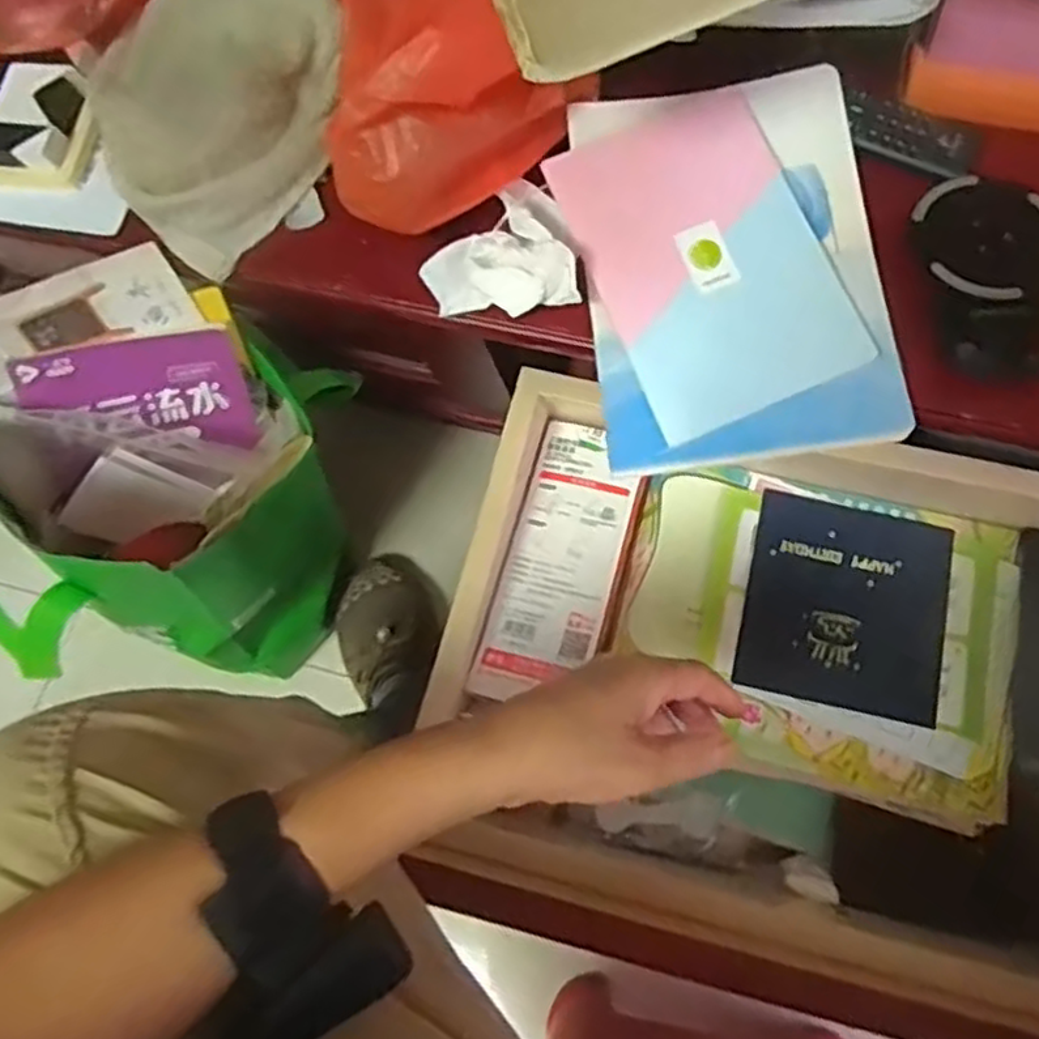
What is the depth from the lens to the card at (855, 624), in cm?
62.5
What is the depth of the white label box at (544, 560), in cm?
61.7
